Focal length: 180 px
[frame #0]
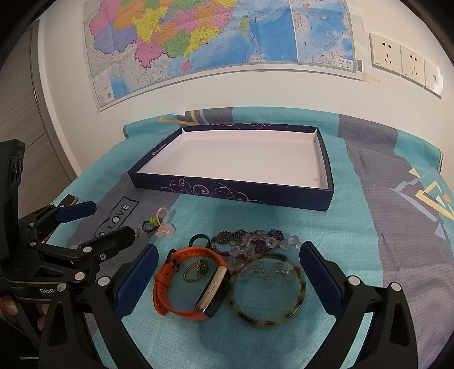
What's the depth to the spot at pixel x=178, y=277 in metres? 0.146 m
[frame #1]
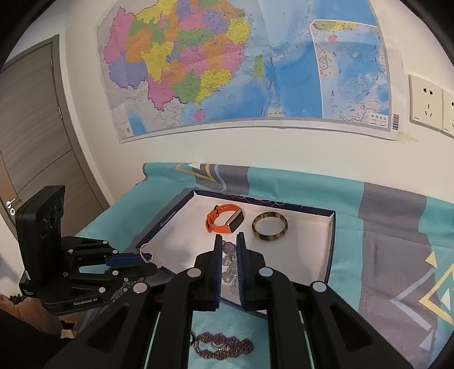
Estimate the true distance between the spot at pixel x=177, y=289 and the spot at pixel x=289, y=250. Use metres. 0.215 m
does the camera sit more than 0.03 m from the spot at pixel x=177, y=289 yes
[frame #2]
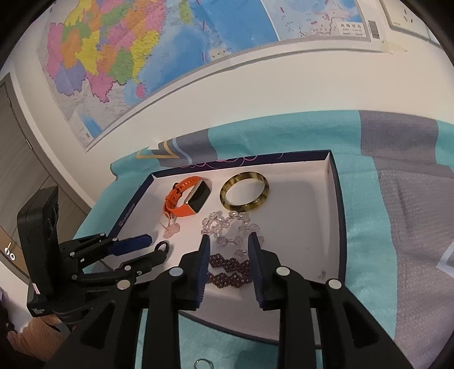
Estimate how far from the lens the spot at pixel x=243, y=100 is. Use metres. 0.245 m
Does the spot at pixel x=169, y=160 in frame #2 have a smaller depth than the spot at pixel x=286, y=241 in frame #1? no
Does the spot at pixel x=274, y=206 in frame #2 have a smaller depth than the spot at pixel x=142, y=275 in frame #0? no
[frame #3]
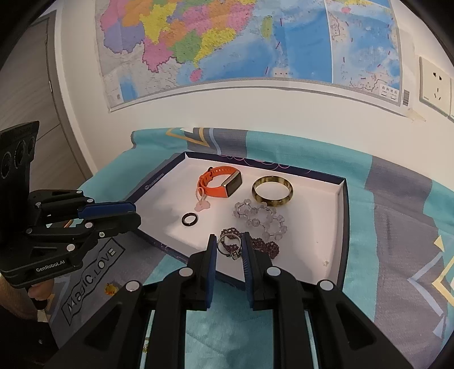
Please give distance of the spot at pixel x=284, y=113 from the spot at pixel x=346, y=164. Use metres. 0.147 m
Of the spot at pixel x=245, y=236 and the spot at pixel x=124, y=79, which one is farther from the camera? the spot at pixel x=124, y=79
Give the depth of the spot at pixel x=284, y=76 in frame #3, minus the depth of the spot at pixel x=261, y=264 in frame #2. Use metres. 0.153 m
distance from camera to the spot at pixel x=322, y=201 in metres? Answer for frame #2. 0.162 m
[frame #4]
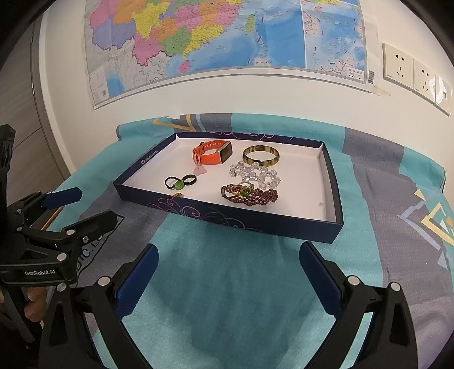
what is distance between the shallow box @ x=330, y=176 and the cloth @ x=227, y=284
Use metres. 0.180 m
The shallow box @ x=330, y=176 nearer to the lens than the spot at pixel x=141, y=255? no
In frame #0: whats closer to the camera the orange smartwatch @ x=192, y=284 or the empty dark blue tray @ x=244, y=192 the orange smartwatch
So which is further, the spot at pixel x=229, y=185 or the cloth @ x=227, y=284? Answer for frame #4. the spot at pixel x=229, y=185
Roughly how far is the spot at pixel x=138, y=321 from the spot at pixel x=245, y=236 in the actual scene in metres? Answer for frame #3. 0.083 m
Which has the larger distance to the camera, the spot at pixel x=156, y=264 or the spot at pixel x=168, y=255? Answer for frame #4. the spot at pixel x=168, y=255
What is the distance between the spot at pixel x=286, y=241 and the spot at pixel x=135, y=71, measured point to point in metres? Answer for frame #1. 0.613 m
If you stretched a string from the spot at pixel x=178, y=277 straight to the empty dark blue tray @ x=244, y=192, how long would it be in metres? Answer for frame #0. 0.115 m
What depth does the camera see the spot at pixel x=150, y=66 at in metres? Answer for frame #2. 0.230 m
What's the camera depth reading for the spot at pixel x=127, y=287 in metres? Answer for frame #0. 0.064 m
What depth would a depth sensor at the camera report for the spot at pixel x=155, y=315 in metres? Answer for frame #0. 0.117 m
